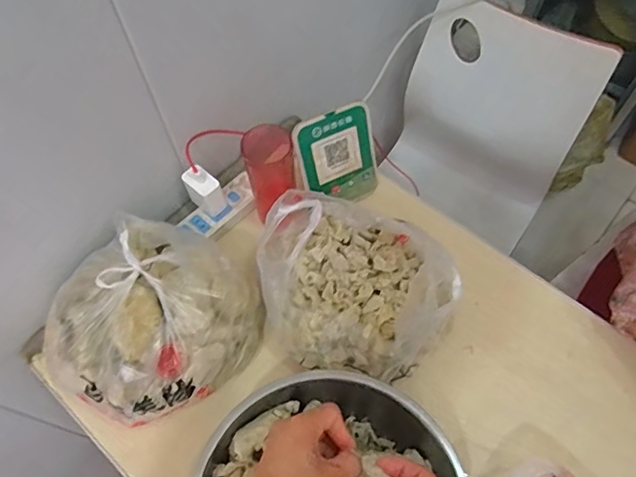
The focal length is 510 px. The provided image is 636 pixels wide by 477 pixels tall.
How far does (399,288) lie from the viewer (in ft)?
2.136

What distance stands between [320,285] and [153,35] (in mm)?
362

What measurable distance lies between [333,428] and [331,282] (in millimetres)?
219

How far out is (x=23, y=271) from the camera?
660 mm

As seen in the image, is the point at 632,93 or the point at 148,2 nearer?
the point at 148,2

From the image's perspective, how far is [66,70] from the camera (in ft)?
1.759

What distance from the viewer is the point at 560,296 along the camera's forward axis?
27.95 inches

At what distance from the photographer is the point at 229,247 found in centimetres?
78.1

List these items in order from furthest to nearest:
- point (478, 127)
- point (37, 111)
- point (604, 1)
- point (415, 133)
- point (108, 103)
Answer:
point (604, 1), point (415, 133), point (478, 127), point (108, 103), point (37, 111)

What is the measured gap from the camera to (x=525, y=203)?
107.2cm

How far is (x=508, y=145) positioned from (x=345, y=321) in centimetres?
59.6

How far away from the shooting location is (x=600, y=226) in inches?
63.56

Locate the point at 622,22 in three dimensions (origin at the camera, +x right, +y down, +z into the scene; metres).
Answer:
(0.855, -0.608, 1.443)

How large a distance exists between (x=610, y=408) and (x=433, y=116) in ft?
2.202

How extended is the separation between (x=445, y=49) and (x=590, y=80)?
263 millimetres

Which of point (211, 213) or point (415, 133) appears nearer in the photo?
point (211, 213)

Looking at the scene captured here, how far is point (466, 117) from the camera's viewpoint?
1.051 m

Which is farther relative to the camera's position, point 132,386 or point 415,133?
point 415,133

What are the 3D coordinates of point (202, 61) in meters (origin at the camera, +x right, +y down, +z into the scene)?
(-0.155, -0.237, 0.685)

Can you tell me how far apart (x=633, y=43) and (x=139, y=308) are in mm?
1527

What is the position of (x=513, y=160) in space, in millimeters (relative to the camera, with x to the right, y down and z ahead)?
(396, -159, 1039)

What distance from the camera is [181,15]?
618 mm

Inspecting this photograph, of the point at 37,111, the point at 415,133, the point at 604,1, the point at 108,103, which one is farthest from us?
the point at 604,1
